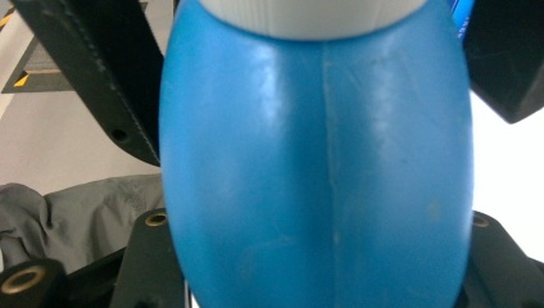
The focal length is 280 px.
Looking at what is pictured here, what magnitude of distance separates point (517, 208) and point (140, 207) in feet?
1.560

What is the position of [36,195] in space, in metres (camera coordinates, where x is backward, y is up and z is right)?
(-0.421, -0.064, -0.357)

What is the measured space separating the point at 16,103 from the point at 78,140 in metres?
0.435

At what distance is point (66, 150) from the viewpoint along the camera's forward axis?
1129 mm

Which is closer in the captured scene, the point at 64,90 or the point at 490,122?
the point at 490,122

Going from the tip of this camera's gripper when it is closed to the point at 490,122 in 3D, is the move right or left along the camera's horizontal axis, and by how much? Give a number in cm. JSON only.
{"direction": "right", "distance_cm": 23.0}

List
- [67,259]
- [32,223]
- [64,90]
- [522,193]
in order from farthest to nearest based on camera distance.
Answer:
1. [64,90]
2. [32,223]
3. [67,259]
4. [522,193]

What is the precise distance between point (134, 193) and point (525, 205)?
0.505m

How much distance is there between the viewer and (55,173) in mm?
1087

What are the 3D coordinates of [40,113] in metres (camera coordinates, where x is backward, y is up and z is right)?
(-1.233, 0.179, -1.030)

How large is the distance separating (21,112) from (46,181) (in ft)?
1.393

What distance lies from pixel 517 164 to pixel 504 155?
0.52 inches

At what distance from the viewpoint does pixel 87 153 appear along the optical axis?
111.5 centimetres

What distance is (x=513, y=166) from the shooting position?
0.278 metres

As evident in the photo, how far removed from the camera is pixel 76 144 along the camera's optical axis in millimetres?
1139

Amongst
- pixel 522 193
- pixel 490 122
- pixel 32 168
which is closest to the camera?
pixel 522 193

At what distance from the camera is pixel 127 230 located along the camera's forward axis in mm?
418

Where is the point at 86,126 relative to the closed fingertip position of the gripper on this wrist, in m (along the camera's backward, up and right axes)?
(-1.063, 0.122, -0.793)

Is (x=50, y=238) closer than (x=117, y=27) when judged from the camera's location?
No

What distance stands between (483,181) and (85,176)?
4.011ft

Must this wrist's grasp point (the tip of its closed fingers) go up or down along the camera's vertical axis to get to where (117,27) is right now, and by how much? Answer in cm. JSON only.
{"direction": "up", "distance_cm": 3.0}

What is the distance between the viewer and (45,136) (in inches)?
46.15

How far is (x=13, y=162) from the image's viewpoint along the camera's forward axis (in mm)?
1129

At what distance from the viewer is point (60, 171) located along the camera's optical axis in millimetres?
1089

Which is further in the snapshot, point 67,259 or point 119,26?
point 67,259

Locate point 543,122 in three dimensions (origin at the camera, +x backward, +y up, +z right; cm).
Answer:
(-29.6, 3.3, 29.0)

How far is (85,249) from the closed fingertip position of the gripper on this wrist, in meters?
0.392
